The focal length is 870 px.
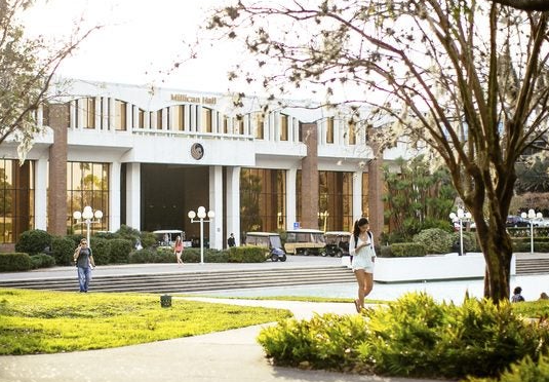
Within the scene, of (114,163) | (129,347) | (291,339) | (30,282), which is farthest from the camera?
(114,163)

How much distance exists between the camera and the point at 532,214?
5390 cm

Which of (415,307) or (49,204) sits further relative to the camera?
(49,204)

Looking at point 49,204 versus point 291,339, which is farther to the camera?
point 49,204

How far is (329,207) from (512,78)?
170ft

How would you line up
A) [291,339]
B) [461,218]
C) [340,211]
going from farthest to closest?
[340,211]
[461,218]
[291,339]

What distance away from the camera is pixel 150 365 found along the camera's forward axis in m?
10.2

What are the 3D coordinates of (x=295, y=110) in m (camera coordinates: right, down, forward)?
(1.43, -5.61, 60.65)

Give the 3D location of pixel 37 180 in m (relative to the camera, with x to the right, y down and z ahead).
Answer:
(-14.19, -0.64, 51.75)

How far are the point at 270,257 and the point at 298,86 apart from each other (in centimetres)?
3379

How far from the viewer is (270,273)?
38.8 metres

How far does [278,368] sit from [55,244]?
33988 millimetres

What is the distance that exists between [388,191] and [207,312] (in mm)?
44697

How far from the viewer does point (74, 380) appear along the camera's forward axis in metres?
9.25

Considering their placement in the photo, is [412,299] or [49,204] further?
[49,204]

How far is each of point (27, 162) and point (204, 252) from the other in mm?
13242

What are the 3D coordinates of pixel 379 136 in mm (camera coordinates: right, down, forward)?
(2267, -1192, 18973)

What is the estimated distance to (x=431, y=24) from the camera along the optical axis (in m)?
13.8

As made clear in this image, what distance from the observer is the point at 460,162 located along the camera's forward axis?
16.0 meters

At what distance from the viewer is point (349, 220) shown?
6928 centimetres

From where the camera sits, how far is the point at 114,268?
3941 cm

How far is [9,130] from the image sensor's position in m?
13.6

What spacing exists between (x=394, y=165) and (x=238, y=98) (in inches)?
2181
